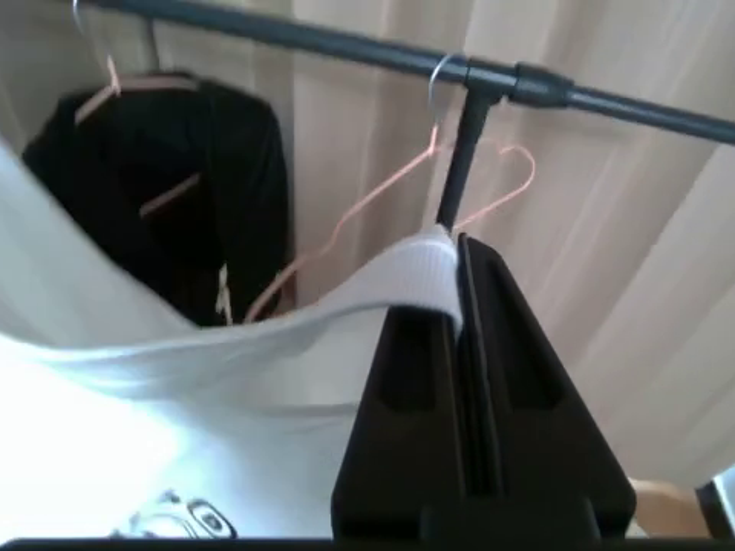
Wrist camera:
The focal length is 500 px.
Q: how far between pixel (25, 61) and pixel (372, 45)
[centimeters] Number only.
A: 58.8
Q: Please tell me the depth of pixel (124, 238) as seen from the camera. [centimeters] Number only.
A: 52.0
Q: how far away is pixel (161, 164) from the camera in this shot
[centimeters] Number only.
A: 57.3
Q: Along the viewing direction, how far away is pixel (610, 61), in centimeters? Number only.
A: 62.5
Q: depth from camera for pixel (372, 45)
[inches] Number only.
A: 16.2
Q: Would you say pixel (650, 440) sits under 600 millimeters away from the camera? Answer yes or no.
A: No.
